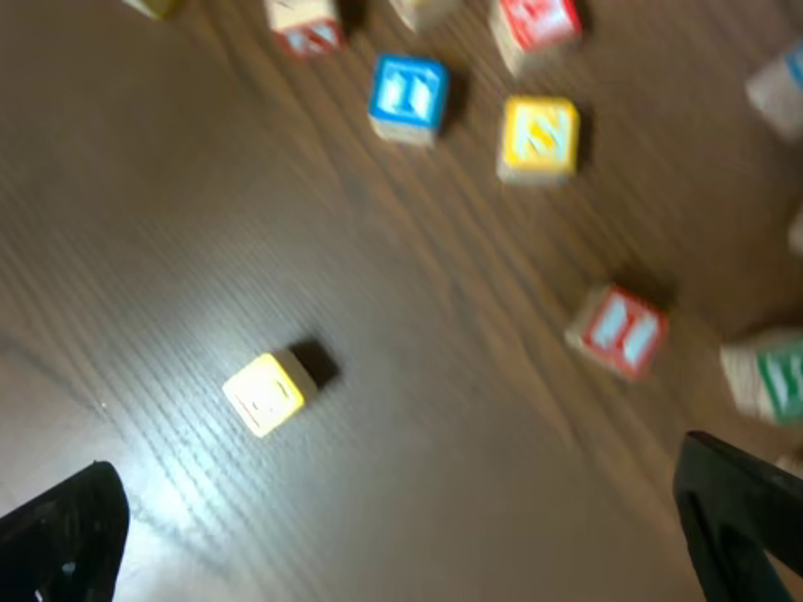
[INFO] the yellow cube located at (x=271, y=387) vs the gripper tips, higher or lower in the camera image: higher
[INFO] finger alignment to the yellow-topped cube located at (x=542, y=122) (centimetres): right by 7.1, up by 4.2
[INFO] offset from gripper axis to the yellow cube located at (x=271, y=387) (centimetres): left by 5.3, down by 7.3
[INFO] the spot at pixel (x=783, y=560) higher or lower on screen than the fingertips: lower
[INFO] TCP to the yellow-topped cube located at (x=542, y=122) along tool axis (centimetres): 18.3
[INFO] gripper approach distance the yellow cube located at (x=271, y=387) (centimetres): 14.3
